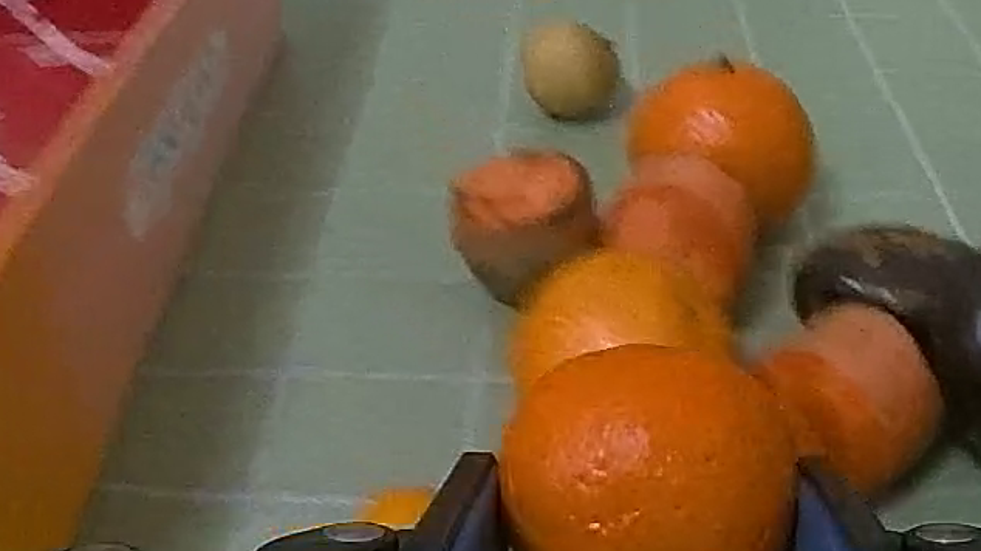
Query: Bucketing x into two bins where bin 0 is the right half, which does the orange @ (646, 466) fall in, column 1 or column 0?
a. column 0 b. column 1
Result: a
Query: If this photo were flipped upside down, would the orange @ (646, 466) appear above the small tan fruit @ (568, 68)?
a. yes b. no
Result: a
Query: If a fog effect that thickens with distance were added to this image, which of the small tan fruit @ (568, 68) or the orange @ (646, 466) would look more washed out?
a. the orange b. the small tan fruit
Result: b
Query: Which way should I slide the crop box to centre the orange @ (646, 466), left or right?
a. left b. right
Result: b
